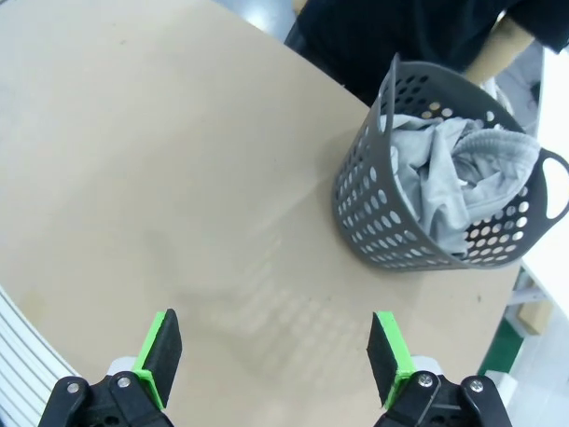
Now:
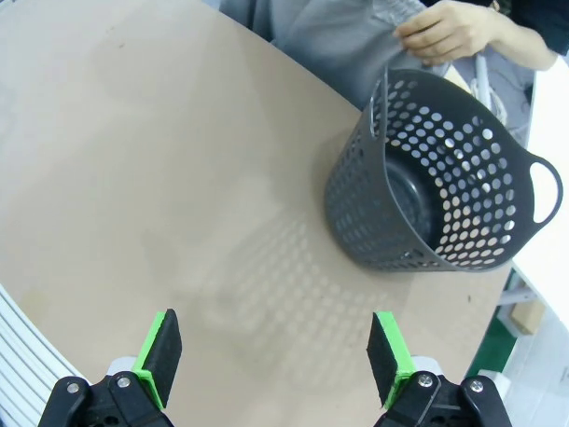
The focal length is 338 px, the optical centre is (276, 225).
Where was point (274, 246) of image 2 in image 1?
[280, 245]
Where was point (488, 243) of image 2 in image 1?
[500, 240]
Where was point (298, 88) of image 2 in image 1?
[304, 83]
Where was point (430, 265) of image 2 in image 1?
[440, 263]
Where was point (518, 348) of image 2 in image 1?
[525, 348]
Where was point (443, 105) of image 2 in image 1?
[454, 101]
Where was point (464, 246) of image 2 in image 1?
[476, 244]
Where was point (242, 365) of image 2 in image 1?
[246, 367]
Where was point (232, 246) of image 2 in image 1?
[236, 245]
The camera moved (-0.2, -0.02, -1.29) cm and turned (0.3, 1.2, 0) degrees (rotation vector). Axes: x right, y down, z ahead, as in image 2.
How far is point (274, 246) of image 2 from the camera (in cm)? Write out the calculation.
Match in image 1: (280, 245)
Lens distortion: small
With the camera's turn undone = (280, 245) rotated by (-0.3, -1.2, 0) degrees = (273, 247)
Parallax in x = 273 - 274 = -1 px, too small to triangulate
Estimated depth: about 46.0 cm
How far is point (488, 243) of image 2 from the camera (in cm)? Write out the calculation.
Match in image 1: (500, 240)
Lens distortion: too large to triangulate
Estimated depth: about 37.2 cm
